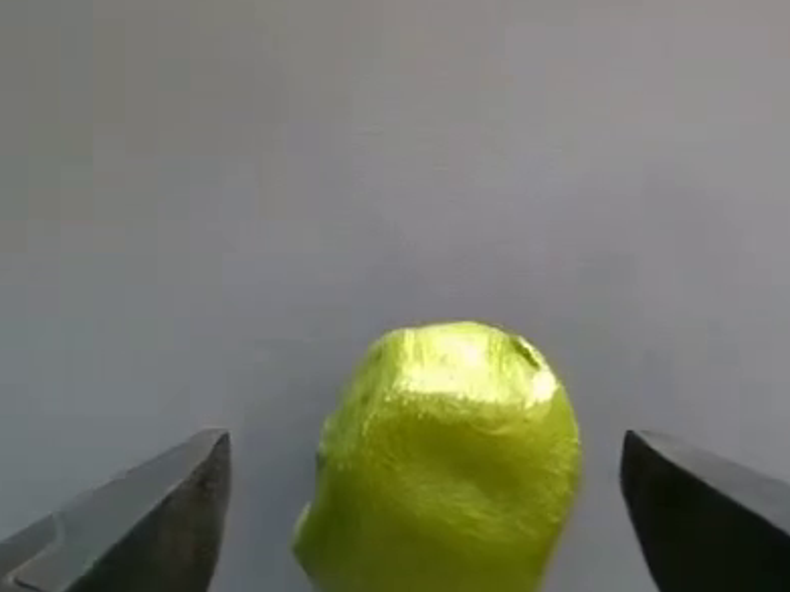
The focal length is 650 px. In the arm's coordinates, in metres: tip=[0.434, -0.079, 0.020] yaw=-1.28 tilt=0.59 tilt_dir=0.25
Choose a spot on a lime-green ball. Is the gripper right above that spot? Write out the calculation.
Lime-green ball: at (441, 489)
Going straight down, the gripper lands at: (448, 469)
Gap right in the picture ≈ -0.002 m
Gap up in the picture ≈ -0.004 m
Picture right, in the arm's axes = (cos(yaw), sin(yaw)) = (cos(-1.28), sin(-1.28)) = (0.287, -0.958)
Picture up, in the arm's axes = (-sin(yaw), cos(yaw)) = (0.958, 0.287)
Move = gap right × picture right + gap up × picture up = -0.002 × (0.287, -0.958) + (-0.004) × (0.958, 0.287) = (-0.004, 0.001) m
Target = tip + move = (0.434, -0.079) + (-0.004, 0.001) = (0.430, -0.078) m
Distance to move = √((-0.004)² + 0.001²) = 0.004 m
Lined up (within 0.02 m)? 0.004 < 0.02, so yes
